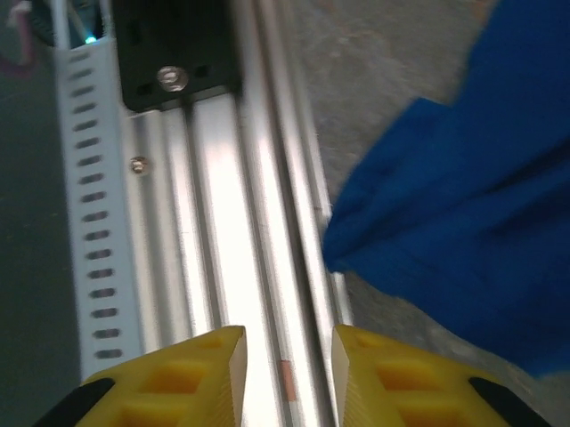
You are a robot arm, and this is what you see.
Where along the depth axis is the t-shirt seen at column 454, row 196, counting from the camera (inches)? A rough figure will do. Answer in JSON.
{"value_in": 6}

i need the depth for the aluminium rail seen at column 223, row 222
Measure in inches. A rough figure will do. Answer in JSON.
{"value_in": 7}

Farther one, the surface at column 522, row 281 or the surface at column 34, row 147? Answer in JSON.
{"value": "surface at column 34, row 147"}

Find the distance between the surface at column 152, row 31 and the camera. Measure in inches. A rough figure will do. Answer in JSON.
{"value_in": 7}

What's the z-distance of the surface at column 222, row 213 from the camera (inches)? A rough figure will do. Answer in JSON.
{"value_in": 7}

